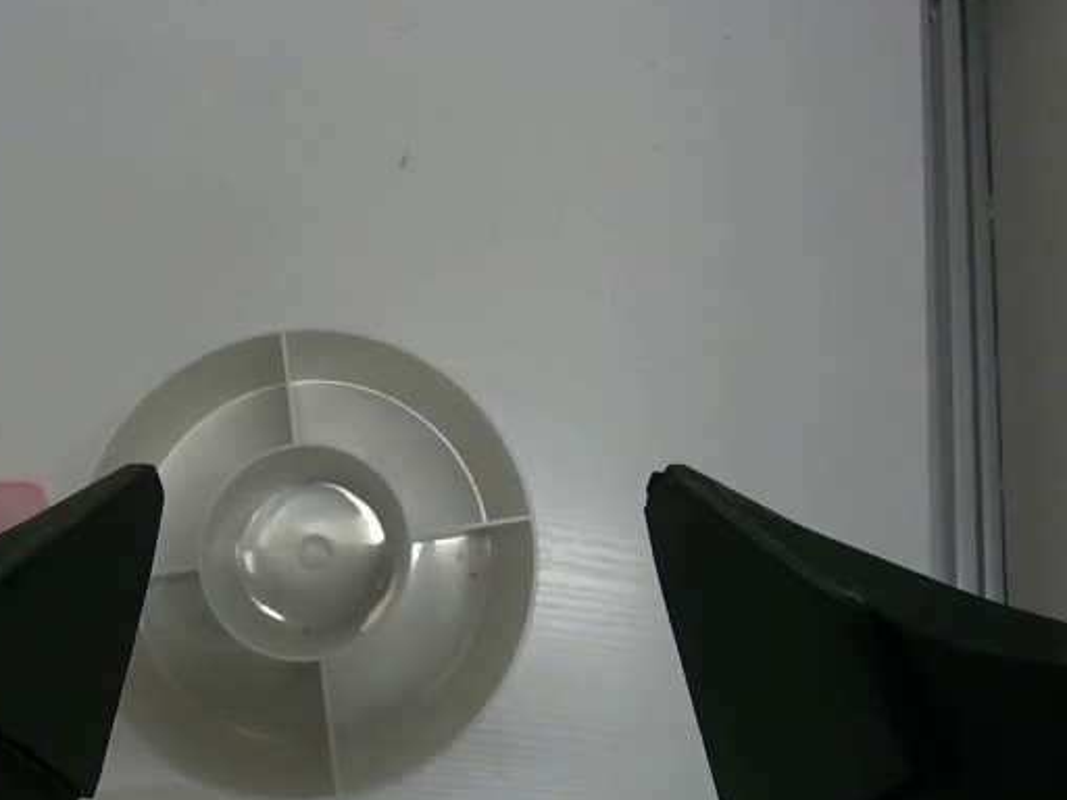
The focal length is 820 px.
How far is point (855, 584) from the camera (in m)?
0.089
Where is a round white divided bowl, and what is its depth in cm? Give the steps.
Position in the image: (344, 586)
Edge pixels: (298, 333), (347, 793)
Apparent size = √((347 − 298)² + (793 − 333)²) = 463 px
Real size ≈ 14.3 cm
Depth = focal length × real size ÷ apparent size = 820 × 14.3 ÷ 463 = 25.3 cm
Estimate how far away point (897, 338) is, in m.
0.402
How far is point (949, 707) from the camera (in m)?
0.067
